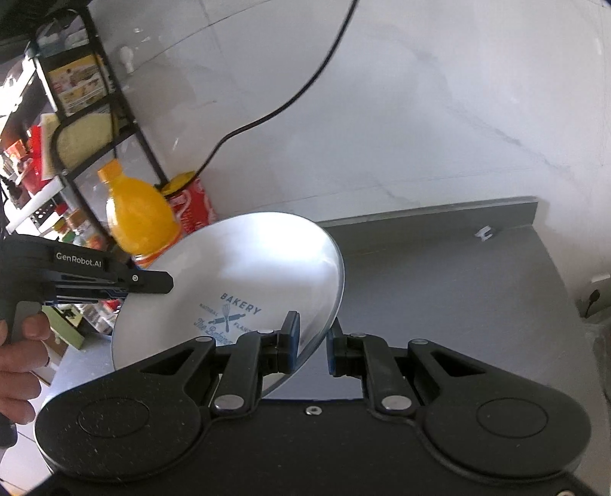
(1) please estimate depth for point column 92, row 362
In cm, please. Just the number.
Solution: 44.9
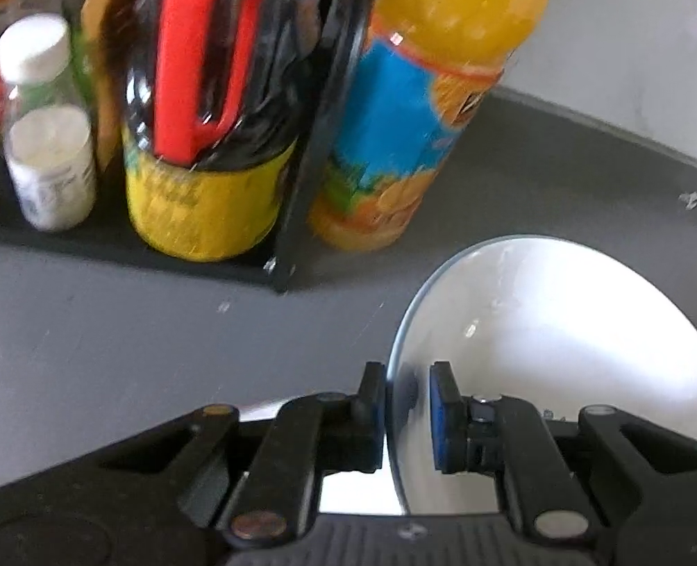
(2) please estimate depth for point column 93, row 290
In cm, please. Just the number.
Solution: 30.6
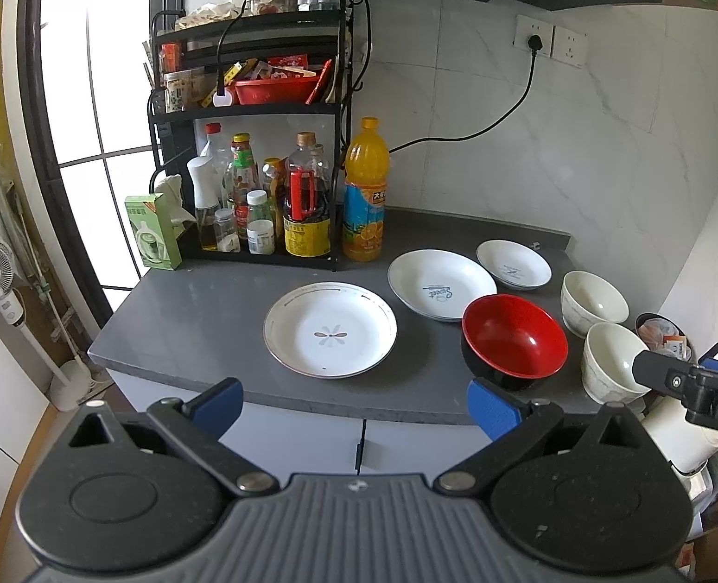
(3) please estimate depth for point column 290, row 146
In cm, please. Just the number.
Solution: 74.7
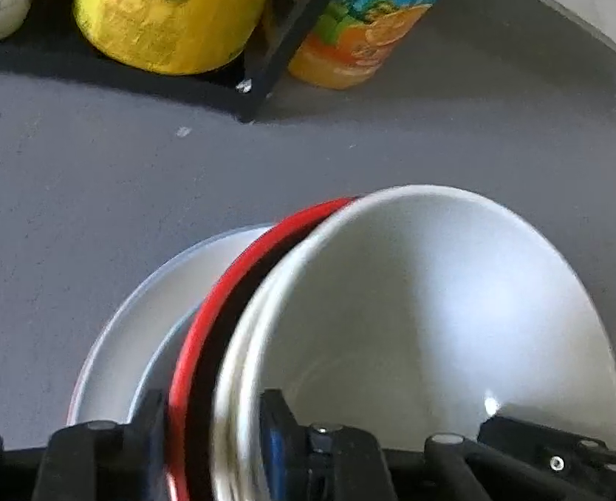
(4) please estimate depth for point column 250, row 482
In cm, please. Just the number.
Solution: 11.8
